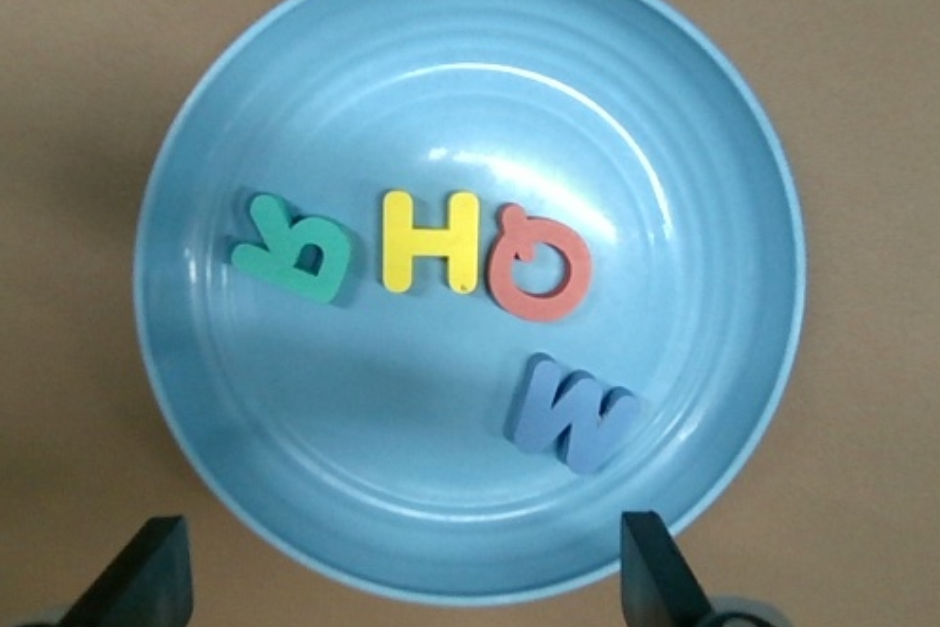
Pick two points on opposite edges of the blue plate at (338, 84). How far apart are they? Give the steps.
Real size: about 19.6 cm
Edges: (182, 448), (755, 101)
Apparent size = sqrt((755 - 182)^2 + (448 - 101)^2) = 670 px
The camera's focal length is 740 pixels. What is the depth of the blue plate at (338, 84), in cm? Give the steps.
Depth = focal length * real size / apparent size = 740 * 19.6 / 670 = 21.6 cm
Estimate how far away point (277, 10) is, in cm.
20.0
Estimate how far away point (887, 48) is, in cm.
23.6
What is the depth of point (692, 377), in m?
0.237
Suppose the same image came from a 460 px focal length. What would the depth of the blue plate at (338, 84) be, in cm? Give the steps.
Depth = focal length * real size / apparent size = 460 * 19.6 / 670 = 13.5 cm
